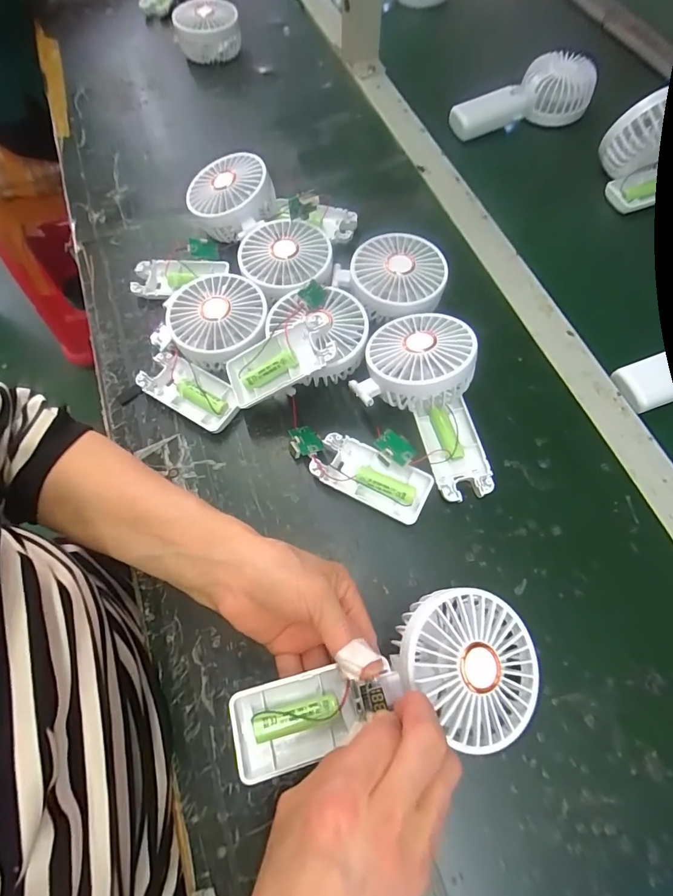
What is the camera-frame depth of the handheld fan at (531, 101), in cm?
52.8
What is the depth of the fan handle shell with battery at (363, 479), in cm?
34.0
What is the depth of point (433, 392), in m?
0.314
